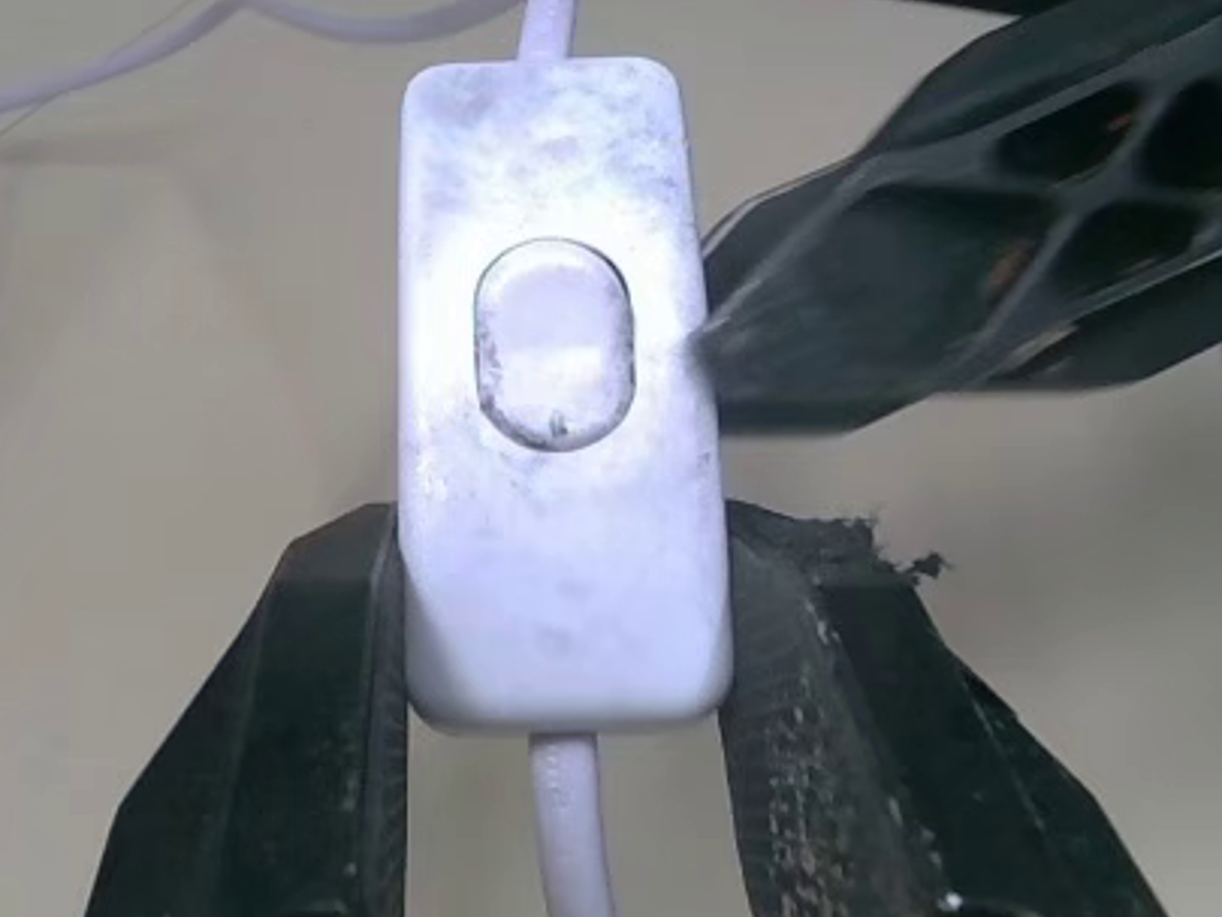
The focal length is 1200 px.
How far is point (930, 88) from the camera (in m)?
0.087
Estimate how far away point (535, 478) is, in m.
0.091
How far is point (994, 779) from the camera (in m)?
0.064
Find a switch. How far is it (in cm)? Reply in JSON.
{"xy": [565, 384], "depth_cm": 9.3}
